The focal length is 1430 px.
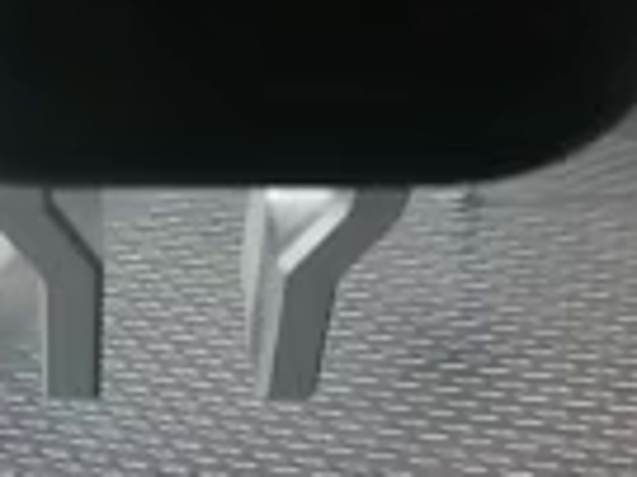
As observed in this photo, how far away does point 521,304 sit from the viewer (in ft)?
2.565

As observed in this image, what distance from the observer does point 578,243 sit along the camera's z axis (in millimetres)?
837

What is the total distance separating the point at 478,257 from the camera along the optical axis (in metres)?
0.826

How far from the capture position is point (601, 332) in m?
0.756

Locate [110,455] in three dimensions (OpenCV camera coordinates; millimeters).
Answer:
(-97, 103, 670)

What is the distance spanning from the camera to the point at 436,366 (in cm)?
73.3

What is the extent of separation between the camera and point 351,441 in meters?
0.679

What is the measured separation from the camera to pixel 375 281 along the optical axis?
31.86 inches

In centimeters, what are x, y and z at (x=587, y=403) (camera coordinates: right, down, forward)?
(12.4, 7.8, 70.4)

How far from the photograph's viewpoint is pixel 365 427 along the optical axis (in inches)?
27.11

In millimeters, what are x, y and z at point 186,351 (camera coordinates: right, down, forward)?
(-68, 59, 748)

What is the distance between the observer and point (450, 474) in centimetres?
65.7
